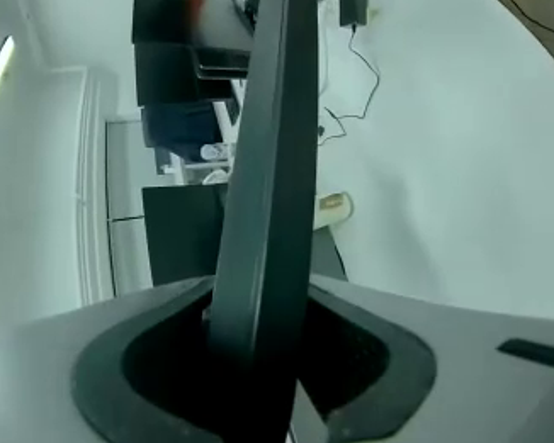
Distance of the spot at pixel [45, 243] from the lens?
255.1 centimetres
Checking: how far is the spot at pixel [417, 39] from my camera right now?
36.4 centimetres
What's the spatial distance between the spot at pixel [128, 145] and the spot at pixel [349, 302]?
437.3 centimetres
